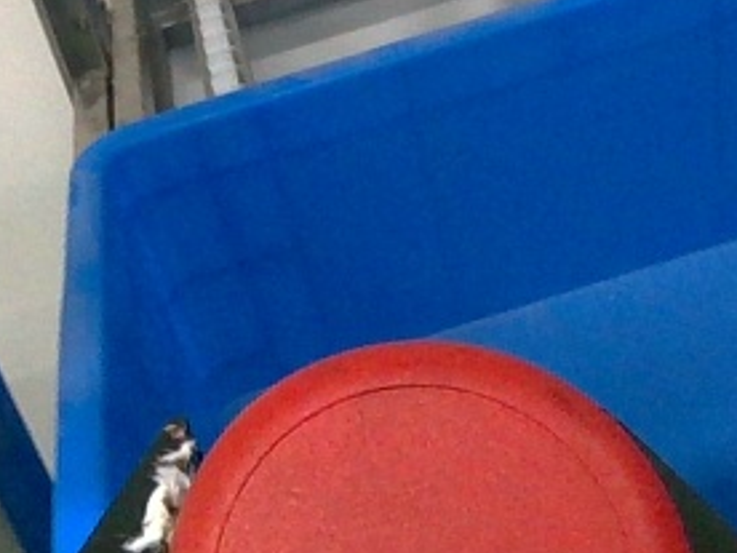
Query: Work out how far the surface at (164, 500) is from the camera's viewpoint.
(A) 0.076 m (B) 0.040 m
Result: (A) 0.076 m
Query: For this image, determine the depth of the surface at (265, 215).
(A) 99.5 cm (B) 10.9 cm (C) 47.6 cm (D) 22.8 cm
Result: (C) 47.6 cm
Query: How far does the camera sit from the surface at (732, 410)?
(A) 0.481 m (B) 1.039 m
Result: (A) 0.481 m
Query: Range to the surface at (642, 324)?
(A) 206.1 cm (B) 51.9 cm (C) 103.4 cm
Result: (B) 51.9 cm
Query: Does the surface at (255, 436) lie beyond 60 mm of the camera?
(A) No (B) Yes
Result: (B) Yes
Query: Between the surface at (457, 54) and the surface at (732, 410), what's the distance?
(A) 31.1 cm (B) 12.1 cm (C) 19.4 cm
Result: (C) 19.4 cm
